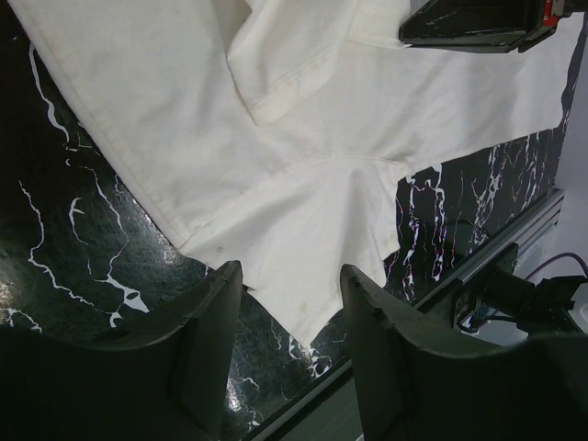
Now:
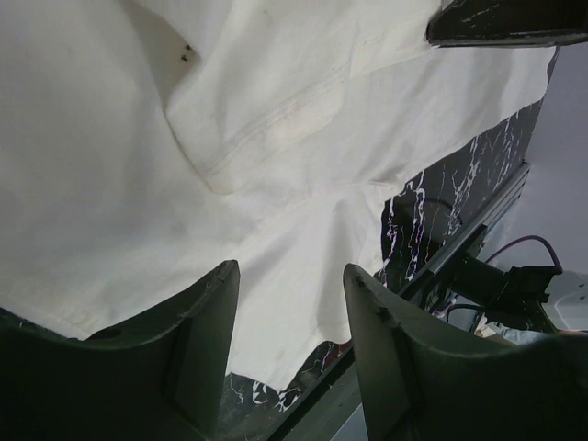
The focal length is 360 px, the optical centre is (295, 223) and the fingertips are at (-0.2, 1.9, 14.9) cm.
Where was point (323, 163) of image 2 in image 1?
[341, 133]
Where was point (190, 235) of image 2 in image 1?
[236, 155]
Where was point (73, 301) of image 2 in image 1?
[154, 183]
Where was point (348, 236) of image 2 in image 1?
[363, 203]
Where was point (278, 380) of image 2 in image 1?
[301, 332]
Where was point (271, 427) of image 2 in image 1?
[304, 391]
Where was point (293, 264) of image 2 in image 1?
[315, 215]
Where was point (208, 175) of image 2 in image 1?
[253, 108]
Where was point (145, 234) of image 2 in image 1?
[206, 145]
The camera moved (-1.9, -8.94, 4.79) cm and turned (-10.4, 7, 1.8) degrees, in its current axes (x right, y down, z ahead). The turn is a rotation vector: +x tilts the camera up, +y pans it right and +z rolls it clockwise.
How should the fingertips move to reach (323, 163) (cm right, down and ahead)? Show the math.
In image 1: (341, 133)
Lens distortion: small
Corrected for the turn = (341, 133) rotated by (10.4, -7, -1.8) degrees = (294, 60)
Parallax in y = 60 − 163 = -103 px
Pixels from centre = 60 − 223 = -163 px
Depth = (focal length × move down − pixels from centre × move ahead) ÷ parallax = (360 × (-8.94) − (-163) × 4.79) ÷ (-103) = (-3218.4 − (-780.77)) ÷ (-103) = -2437.63 ÷ (-103) = 23.7 cm
Right of the camera = (x − centre x) × depth ÷ focal length = (323 − 295) × 23.7 ÷ 360 = 1.8 cm
Down from the camera = (y − centre y) × depth ÷ focal length = (163 − 223) × 23.7 ÷ 360 = -4.0 cm
Offset = (right, down, depth) − fingertips = (1.8, -4.0, 23.7) − (-0.2, 1.9, 14.9) = (2.0, -5.9, 8.8) cm
Would closing now pinch that exact spot? no
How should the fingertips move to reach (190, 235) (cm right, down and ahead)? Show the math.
In image 1: (236, 155)
Lens distortion: small
Corrected for the turn = (236, 155) rotated by (10.4, -7, -1.8) degrees = (182, 84)
Parallax in y = 84 − 235 = -151 px
Pixels from centre = 84 − 223 = -139 px
Depth = (focal length × move down − pixels from centre × move ahead) ÷ parallax = (360 × (-8.94) − (-139) × 4.79) ÷ (-151) = (-3218.4 − (-665.81)) ÷ (-151) = -2552.59 ÷ (-151) = 16.9 cm
Right of the camera = (x − centre x) × depth ÷ focal length = (190 − 295) × 16.9 ÷ 360 = -4.9 cm
Down from the camera = (y − centre y) × depth ÷ focal length = (235 − 223) × 16.9 ÷ 360 = 0.6 cm
Offset = (right, down, depth) − fingertips = (-4.9, 0.6, 16.9) − (-0.2, 1.9, 14.9) = (-4.7, -1.3, 2.0) cm
Would closing now pinch that exact spot? no
